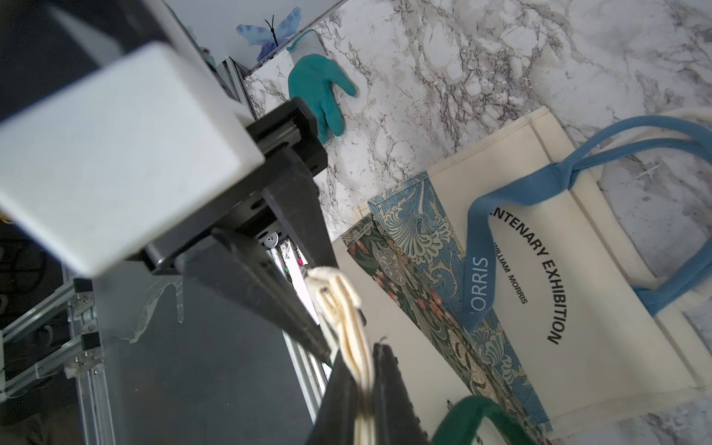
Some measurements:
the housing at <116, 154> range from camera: 4.0 centimeters
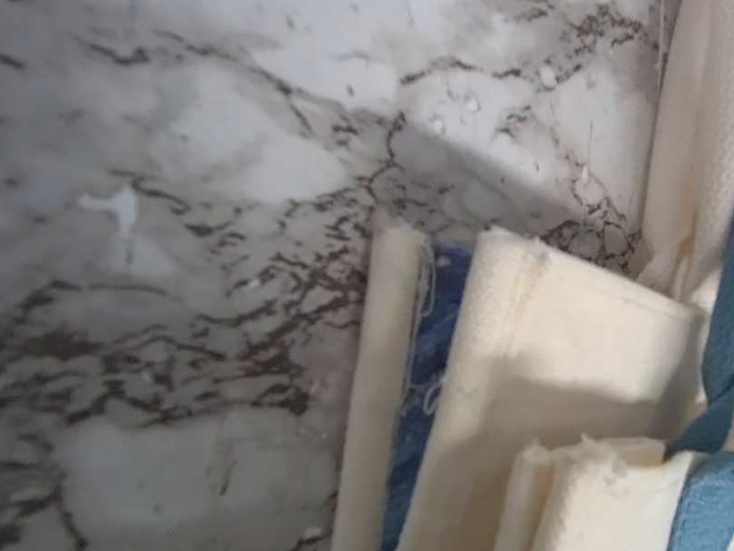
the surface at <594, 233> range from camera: 15.6 centimeters
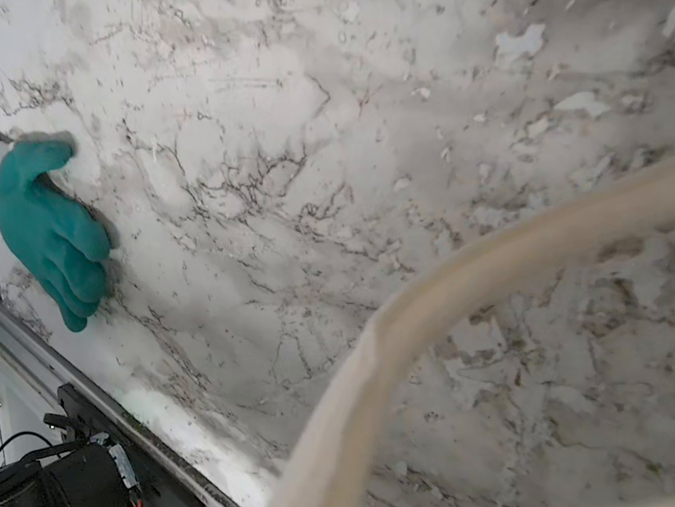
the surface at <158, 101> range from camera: 30.2 centimeters
